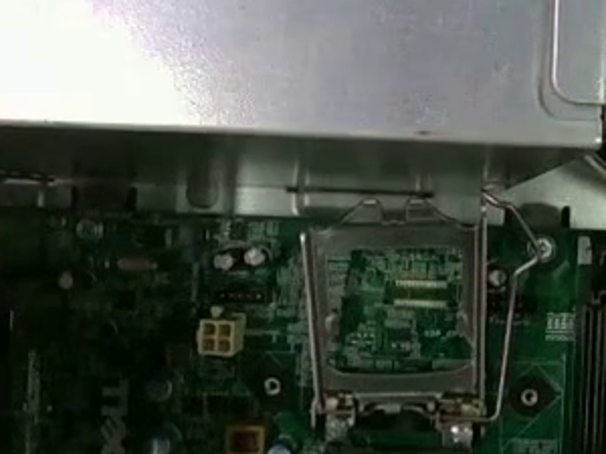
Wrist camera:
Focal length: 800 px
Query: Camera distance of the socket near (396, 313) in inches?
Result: 9
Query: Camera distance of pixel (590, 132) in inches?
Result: 3
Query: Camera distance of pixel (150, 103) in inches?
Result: 4
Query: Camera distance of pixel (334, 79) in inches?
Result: 4
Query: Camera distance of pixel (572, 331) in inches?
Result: 9
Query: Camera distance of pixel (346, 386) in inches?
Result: 9
